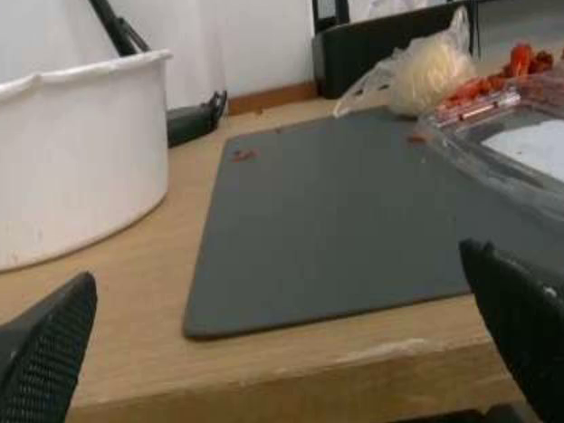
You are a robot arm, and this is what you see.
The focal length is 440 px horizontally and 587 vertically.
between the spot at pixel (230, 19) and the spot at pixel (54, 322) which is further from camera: the spot at pixel (230, 19)
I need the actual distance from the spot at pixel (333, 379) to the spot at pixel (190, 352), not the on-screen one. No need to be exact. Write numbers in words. six centimetres
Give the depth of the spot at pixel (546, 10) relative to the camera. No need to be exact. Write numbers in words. two hundred eighty-three centimetres
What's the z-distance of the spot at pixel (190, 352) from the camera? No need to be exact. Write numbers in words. nineteen centimetres
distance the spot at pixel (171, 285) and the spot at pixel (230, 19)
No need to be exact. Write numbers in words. fifty-five centimetres
